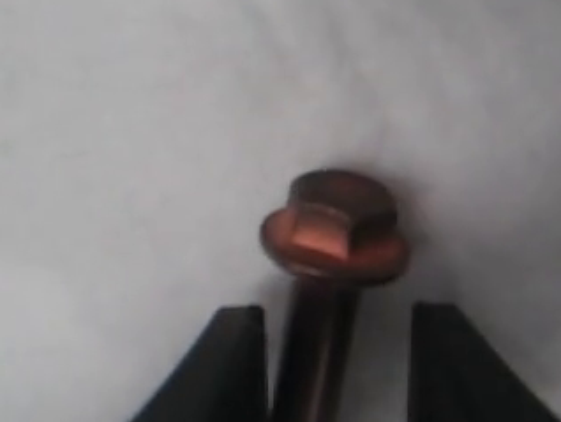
| Distance (the bolt @ (330, 226), the table @ (29, 9)) | 5 cm. |
| the spot at (36, 256) distance to camera | 14 cm. |
| distance camera to the bolt @ (330, 226) | 11 cm. |
